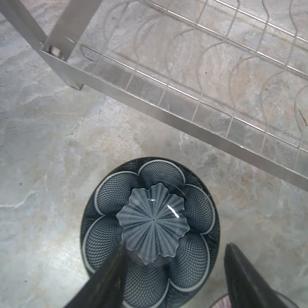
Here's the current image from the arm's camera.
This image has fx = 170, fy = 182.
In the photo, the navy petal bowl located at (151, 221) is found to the left of the gripper.
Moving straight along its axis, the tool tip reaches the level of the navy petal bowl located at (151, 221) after 0.074 m.
